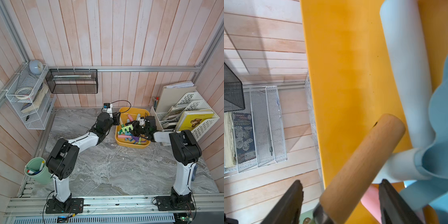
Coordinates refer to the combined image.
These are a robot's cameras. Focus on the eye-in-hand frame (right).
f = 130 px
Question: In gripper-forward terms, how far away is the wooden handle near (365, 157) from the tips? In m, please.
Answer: Something like 0.008m.

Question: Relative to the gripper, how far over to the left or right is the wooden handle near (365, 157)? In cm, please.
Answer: Should be 1.6cm to the right.

